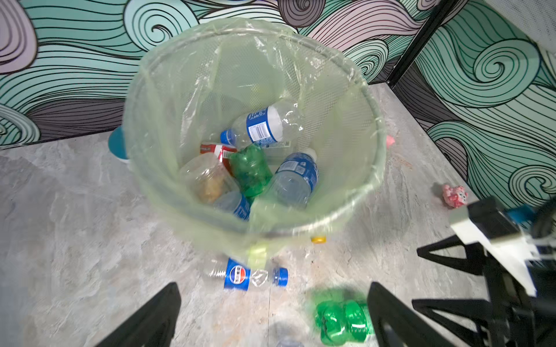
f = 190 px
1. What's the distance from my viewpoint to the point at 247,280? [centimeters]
33.3 cm.
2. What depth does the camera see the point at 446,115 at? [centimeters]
63.3 cm.
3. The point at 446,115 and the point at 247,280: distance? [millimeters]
766 mm.
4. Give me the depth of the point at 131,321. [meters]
0.068 m.
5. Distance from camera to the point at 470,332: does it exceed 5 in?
Yes.
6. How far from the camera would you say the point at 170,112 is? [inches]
8.9 in.
